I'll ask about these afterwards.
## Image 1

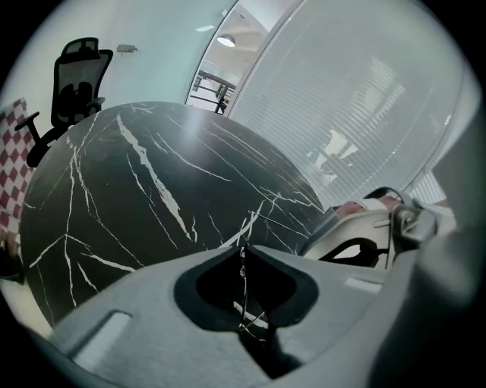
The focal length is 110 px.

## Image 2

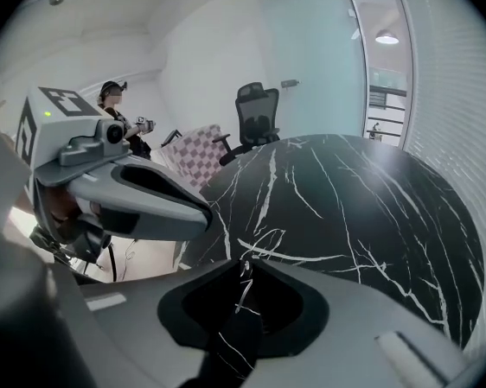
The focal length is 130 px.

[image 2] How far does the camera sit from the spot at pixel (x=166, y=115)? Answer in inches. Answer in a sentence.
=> Along the camera's viewing axis, the spot at pixel (x=166, y=115) is 86.7 inches out.
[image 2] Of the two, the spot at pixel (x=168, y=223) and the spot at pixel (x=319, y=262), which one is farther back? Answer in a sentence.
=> From the camera's viewpoint, the farther of the spot at pixel (x=168, y=223) and the spot at pixel (x=319, y=262) is the spot at pixel (x=319, y=262).
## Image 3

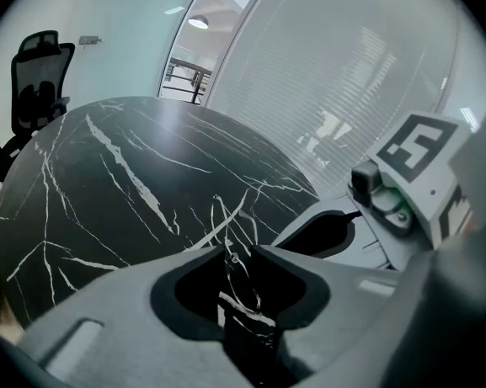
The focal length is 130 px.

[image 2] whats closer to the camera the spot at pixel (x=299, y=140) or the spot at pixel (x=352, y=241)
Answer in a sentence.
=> In the depth comparison of the spot at pixel (x=299, y=140) and the spot at pixel (x=352, y=241), the closer one is the spot at pixel (x=352, y=241).
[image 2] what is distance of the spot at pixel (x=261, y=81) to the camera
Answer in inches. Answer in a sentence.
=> In camera coordinates, the spot at pixel (x=261, y=81) has a depth of 49.9 inches.
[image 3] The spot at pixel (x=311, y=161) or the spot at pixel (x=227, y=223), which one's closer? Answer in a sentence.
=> Of the spot at pixel (x=227, y=223) and the spot at pixel (x=311, y=161), the shallower in depth is the spot at pixel (x=227, y=223).
